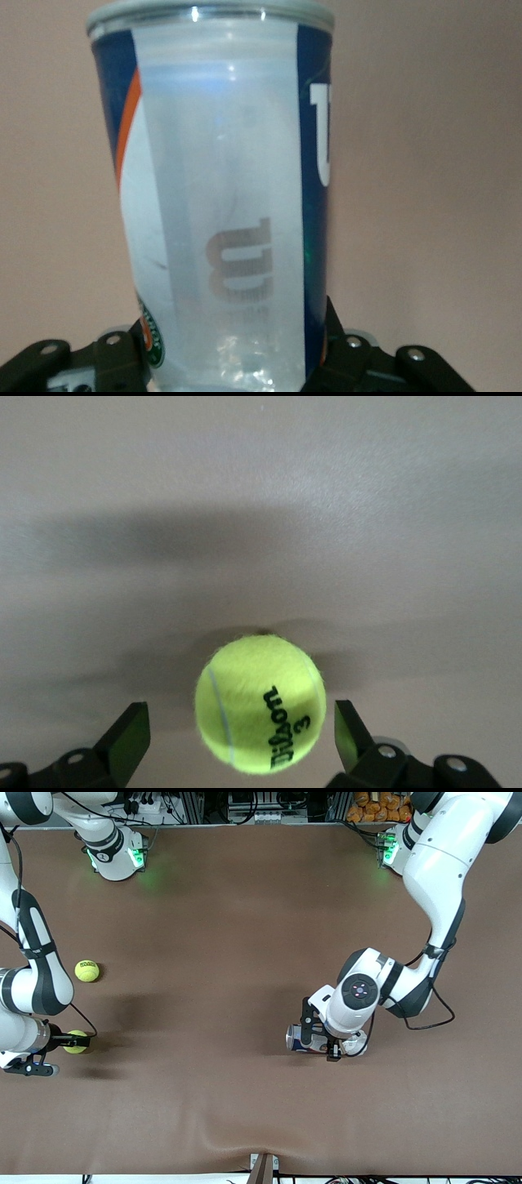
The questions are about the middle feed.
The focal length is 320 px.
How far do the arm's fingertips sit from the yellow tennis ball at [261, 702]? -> approximately 3.0 cm
